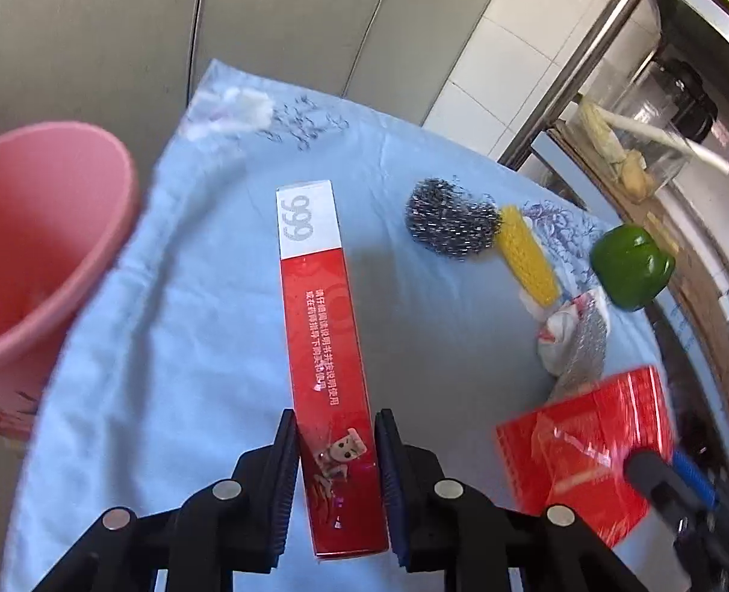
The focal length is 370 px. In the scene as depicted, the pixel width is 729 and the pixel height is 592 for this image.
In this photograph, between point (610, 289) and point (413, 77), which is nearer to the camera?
point (610, 289)

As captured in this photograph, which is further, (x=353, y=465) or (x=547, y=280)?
(x=547, y=280)

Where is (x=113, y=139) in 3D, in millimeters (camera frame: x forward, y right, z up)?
(208, -179, 120)

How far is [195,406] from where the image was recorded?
15.3 centimetres

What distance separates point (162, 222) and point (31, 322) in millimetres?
97

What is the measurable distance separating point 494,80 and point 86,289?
110.0cm

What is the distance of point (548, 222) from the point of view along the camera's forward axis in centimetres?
36.3

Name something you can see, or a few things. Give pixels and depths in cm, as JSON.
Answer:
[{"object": "blue tablecloth", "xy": [198, 305], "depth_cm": 18.2}]

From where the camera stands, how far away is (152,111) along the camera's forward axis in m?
0.564

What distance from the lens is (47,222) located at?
0.256m

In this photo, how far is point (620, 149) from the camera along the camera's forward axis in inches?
19.30

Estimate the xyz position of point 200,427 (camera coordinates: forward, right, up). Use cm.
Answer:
(14.9, -7.4, -5.9)

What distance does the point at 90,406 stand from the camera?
0.415ft

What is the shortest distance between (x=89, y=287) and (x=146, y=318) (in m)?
0.038

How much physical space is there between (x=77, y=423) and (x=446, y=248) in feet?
0.811

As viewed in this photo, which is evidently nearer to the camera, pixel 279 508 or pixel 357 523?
pixel 279 508

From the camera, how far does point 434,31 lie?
0.797 metres

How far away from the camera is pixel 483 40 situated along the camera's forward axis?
2.789ft
